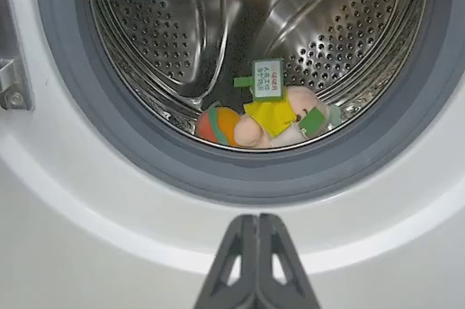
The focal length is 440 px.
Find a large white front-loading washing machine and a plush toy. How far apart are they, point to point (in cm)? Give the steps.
Large white front-loading washing machine: at (455, 7), depth ~ 33.6 cm
Plush toy: at (283, 121), depth ~ 52.2 cm
Difference in the image plane ~ 13.6 cm
Depth difference = 52.2 - 33.6 = 18.6 cm
Distance = sqrt(difference in the image plane**2 + depth difference**2) = sqrt(13.6**2 + 18.6**2) = 23.0 cm
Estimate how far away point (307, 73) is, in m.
0.740
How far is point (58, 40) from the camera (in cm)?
34.3
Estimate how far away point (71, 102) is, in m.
0.374
